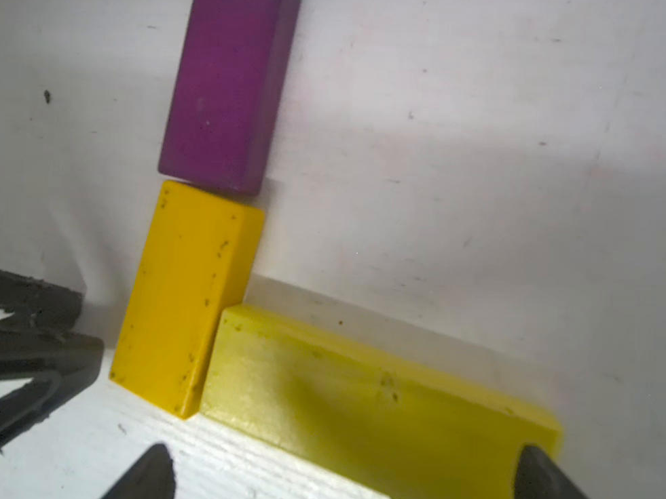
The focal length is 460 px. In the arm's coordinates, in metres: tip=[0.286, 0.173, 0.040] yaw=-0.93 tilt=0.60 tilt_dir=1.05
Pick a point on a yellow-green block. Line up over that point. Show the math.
Yellow-green block: pixel (377, 428)
Spot straight below the gripper: (359, 430)
Offset right in the image ≈ 0.006 m
Offset up in the image ≈ 0.001 m
Image right, in the arm's axes = (cos(yaw), sin(yaw)) = (cos(-0.93), sin(-0.93)) = (0.598, -0.802)
Image up, in the arm's axes = (-sin(yaw), cos(yaw)) = (0.802, 0.598)
Move = offset right × image right + offset up × image up = 0.006 × (0.598, -0.802) + 0.001 × (0.802, 0.598) = (0.004, -0.004) m
Target = tip + move = (0.286, 0.173) + (0.004, -0.004) = (0.290, 0.169) m
Distance to move = √(0.004² + (-0.004)²) = 0.006 m
Lined up already (within 0.02 m)? 0.006 < 0.02, so yes
